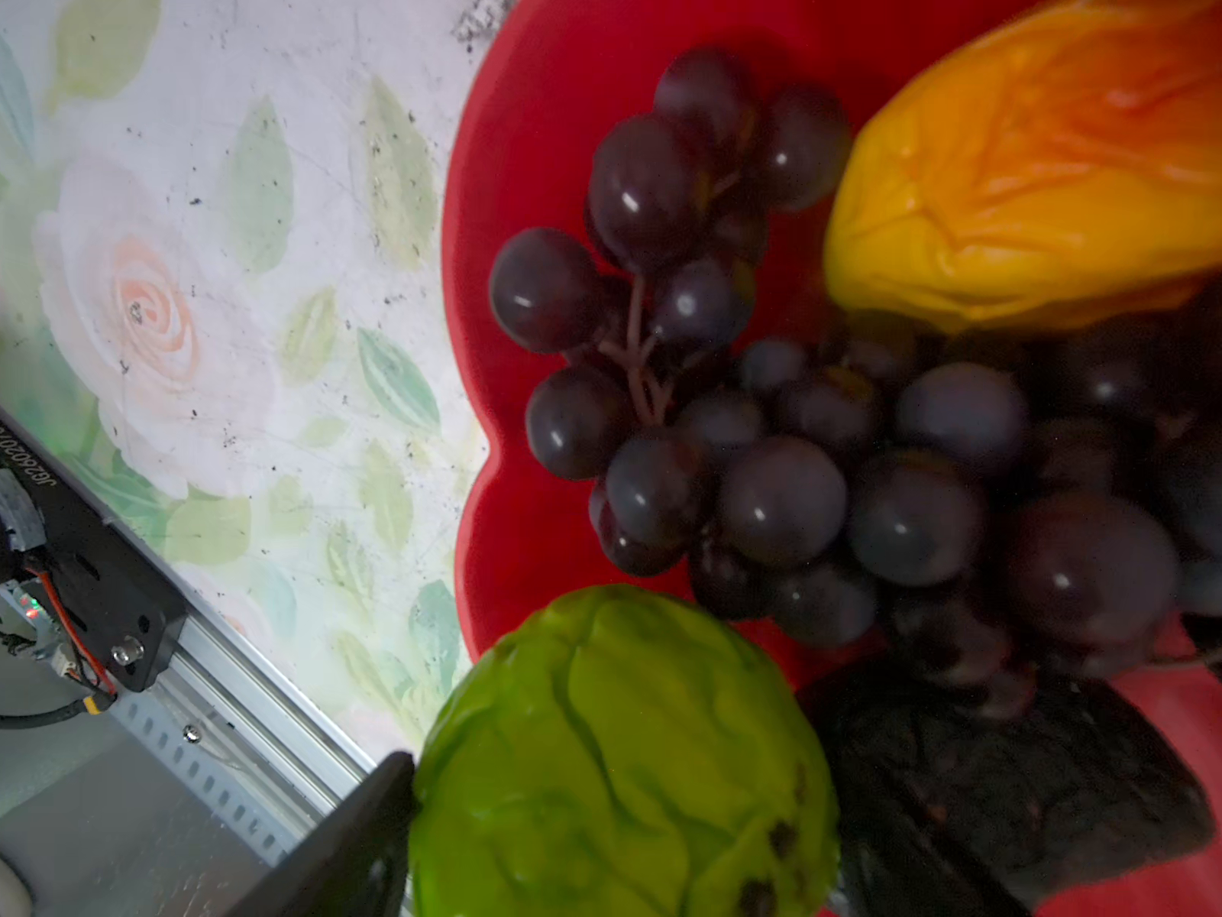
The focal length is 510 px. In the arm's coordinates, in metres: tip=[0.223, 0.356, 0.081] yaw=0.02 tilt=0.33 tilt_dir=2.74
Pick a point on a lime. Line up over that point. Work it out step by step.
Lime: at (623, 755)
Going straight down, the gripper lands at: (697, 585)
Gap right in the image ≈ 0.005 m (measured in the arm's xy plane; from this camera angle, the point appears left of the landing spot)
Gap up in the image ≈ 0.025 m (measured in the arm's xy plane; from this camera angle, the point appears below the landing spot)
Image right, in the arm's axes = (cos(yaw), sin(yaw)) = (cos(0.02), sin(0.02)) = (1.000, 0.020)
Image up, in the arm's axes = (-sin(yaw), cos(yaw)) = (-0.020, 1.000)
Move = gap right * image right + gap up * image up = 0.005 * (1.000, 0.020) + 0.025 * (-0.020, 1.000) = (0.005, 0.025) m
Target = tip + move = (0.223, 0.356) + (0.005, 0.025) = (0.228, 0.381) m
Distance to move = sqrt(0.005^2 + 0.025^2) = 0.025 m
Already lined up (within 0.02 m)? 0.025 >= 0.02, so no
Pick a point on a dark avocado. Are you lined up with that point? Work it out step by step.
Dark avocado: at (1001, 793)
Going straight down, the gripper lands at: (697, 585)
Gap right in the image ≈ 0.063 m
Gap up in the image ≈ 0.002 m
Image right, in the arm's axes = (cos(yaw), sin(yaw)) = (cos(0.02), sin(0.02)) = (1.000, 0.020)
Image up, in the arm's axes = (-sin(yaw), cos(yaw)) = (-0.020, 1.000)
Move = gap right * image right + gap up * image up = 0.063 * (1.000, 0.020) + 0.002 * (-0.020, 1.000) = (0.063, 0.003) m
Target = tip + move = (0.223, 0.356) + (0.063, 0.003) = (0.286, 0.359) m
Distance to move = sqrt(0.063^2 + 0.003^2) = 0.063 m
Lined up (within 0.02 m)? 0.063 >= 0.02, so no
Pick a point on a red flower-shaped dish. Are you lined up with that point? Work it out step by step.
Red flower-shaped dish: at (533, 141)
Going straight down, the gripper lands at: (697, 585)
Gap right in the image ≈ -0.022 m
Gap up in the image ≈ 0.100 m
Image right, in the arm's axes = (cos(yaw), sin(yaw)) = (cos(0.02), sin(0.02)) = (1.000, 0.020)
Image up, in the arm's axes = (-sin(yaw), cos(yaw)) = (-0.020, 1.000)
Move = gap right * image right + gap up * image up = -0.022 * (1.000, 0.020) + 0.100 * (-0.020, 1.000) = (-0.024, 0.100) m
Target = tip + move = (0.223, 0.356) + (-0.024, 0.100) = (0.199, 0.456) m
Distance to move = sqrt((-0.024)^2 + 0.100^2) = 0.103 m
Lined up (within 0.02 m)? 0.103 >= 0.02, so no
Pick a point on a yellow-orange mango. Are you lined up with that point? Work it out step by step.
Yellow-orange mango: at (1060, 176)
Going straight down, the gripper lands at: (697, 585)
Gap right in the image ≈ 0.052 m
Gap up in the image ≈ 0.091 m
Image right, in the arm's axes = (cos(yaw), sin(yaw)) = (cos(0.02), sin(0.02)) = (1.000, 0.020)
Image up, in the arm's axes = (-sin(yaw), cos(yaw)) = (-0.020, 1.000)
Move = gap right * image right + gap up * image up = 0.052 * (1.000, 0.020) + 0.091 * (-0.020, 1.000) = (0.050, 0.092) m
Target = tip + move = (0.223, 0.356) + (0.050, 0.092) = (0.273, 0.448) m
Distance to move = sqrt(0.050^2 + 0.092^2) = 0.105 m
Lined up (within 0.02 m)? 0.105 >= 0.02, so no
